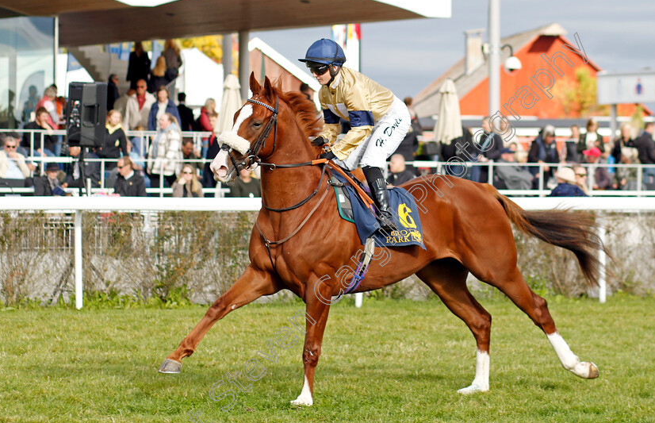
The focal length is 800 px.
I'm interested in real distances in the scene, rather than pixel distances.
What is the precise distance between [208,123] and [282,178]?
874 centimetres

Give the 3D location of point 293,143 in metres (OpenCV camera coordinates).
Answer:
(-0.19, -0.39, 4.64)

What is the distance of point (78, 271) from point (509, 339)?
153 inches

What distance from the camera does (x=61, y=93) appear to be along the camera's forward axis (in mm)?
16194

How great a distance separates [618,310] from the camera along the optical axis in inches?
319

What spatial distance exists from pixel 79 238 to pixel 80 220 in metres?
0.17

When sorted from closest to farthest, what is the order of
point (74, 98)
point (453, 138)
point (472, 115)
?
1. point (74, 98)
2. point (453, 138)
3. point (472, 115)

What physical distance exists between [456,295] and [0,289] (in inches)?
171

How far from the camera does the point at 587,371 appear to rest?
507 cm

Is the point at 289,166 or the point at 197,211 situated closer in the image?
the point at 289,166

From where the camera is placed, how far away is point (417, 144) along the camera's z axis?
38.6ft

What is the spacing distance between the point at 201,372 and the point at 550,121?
3200 centimetres

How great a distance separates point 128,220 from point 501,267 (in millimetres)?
3869

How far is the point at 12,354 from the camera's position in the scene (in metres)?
5.68

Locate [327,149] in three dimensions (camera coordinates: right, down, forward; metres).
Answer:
(0.00, -0.37, 4.80)

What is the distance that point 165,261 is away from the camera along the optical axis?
7.70 metres

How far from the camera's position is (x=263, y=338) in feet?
21.2

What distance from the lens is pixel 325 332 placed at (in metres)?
6.73

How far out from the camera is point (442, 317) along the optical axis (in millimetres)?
7592

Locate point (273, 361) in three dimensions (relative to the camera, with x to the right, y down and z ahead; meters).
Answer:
(-0.39, 1.07, 5.74)

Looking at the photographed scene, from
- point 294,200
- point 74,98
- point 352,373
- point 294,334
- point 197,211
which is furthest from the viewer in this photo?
point 74,98

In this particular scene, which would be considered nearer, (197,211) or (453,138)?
(197,211)

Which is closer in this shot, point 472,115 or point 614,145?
point 614,145
